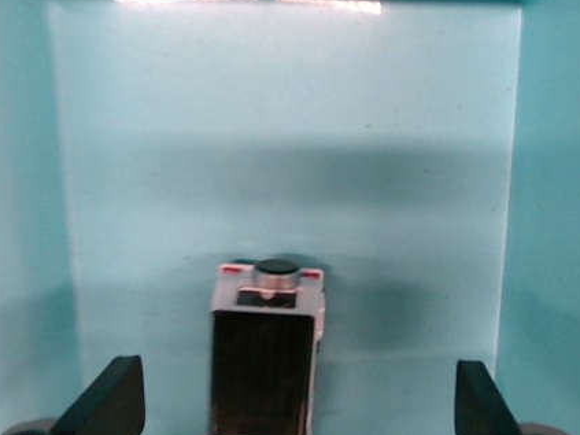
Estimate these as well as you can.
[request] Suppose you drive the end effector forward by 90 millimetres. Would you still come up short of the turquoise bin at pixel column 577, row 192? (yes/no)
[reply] No
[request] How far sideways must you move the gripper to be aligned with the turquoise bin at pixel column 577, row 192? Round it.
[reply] I'd say 10 centimetres to the right.
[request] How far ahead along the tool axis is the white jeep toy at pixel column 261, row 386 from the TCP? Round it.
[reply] 5 centimetres more.
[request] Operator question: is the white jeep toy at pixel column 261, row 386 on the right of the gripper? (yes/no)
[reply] No
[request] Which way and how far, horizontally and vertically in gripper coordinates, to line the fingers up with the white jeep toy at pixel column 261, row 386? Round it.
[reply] Move the gripper 2 centimetres to the left and 3 centimetres down.
